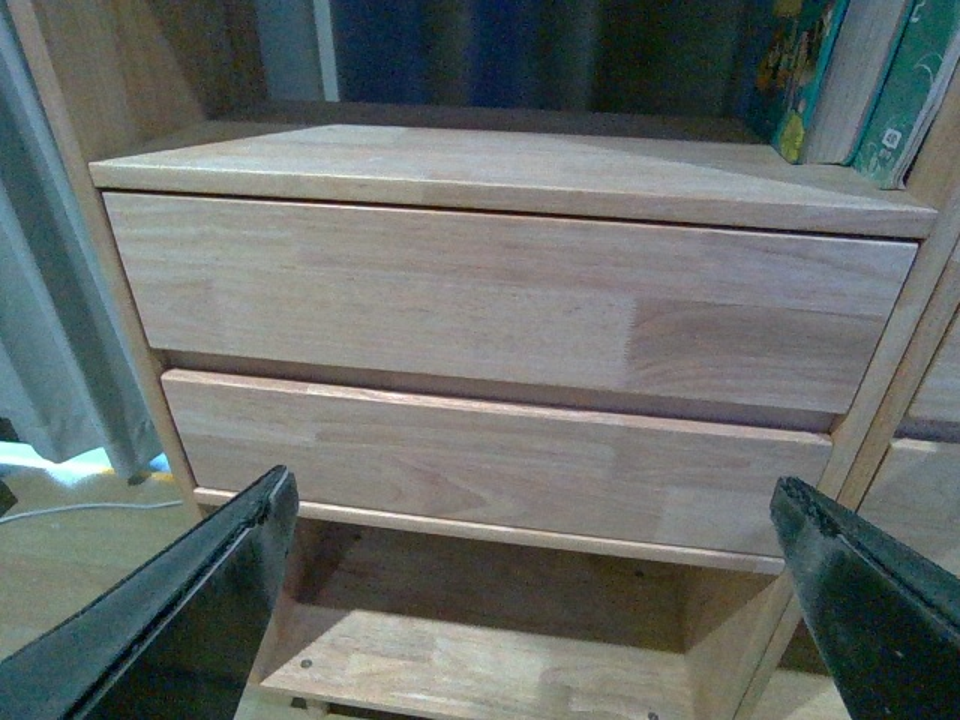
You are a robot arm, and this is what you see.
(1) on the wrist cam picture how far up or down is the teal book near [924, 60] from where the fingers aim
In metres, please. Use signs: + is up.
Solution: +0.051
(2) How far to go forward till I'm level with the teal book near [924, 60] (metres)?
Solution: 0.329
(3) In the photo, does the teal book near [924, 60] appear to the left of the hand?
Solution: no
